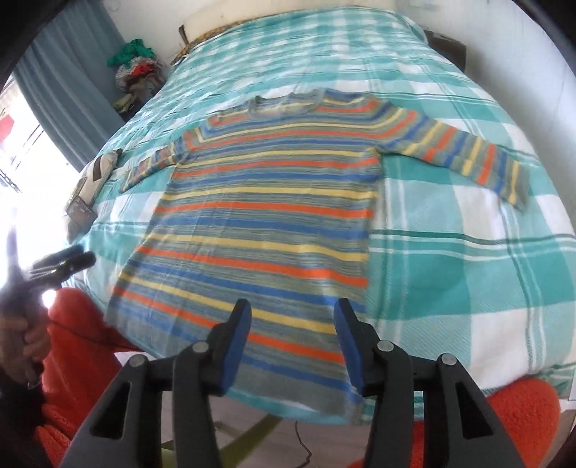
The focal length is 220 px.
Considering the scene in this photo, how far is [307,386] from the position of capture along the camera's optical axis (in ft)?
0.56

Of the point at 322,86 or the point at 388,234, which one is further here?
the point at 322,86

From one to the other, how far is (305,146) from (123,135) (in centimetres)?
106.5

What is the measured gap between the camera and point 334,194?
0.26 metres

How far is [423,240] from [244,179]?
24.9cm

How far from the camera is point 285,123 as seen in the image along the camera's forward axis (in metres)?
0.36

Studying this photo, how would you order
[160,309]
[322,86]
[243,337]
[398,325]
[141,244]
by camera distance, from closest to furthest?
[243,337] → [398,325] → [160,309] → [141,244] → [322,86]

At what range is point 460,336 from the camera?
144 mm

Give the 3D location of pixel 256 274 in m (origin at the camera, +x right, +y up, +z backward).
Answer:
(-0.038, -0.031, -0.235)

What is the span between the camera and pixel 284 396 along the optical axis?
17.4 centimetres

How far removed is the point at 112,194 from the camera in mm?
469

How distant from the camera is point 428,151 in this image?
0.825 feet

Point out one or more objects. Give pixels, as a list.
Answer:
- curtain [68, 94]

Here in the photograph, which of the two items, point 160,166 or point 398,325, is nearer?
point 398,325

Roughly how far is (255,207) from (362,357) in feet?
0.78

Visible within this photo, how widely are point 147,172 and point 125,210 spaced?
0.10 metres

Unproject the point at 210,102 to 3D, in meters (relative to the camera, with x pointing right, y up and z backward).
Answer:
(-0.251, 0.448, -0.548)

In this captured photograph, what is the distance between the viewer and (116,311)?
26.7cm
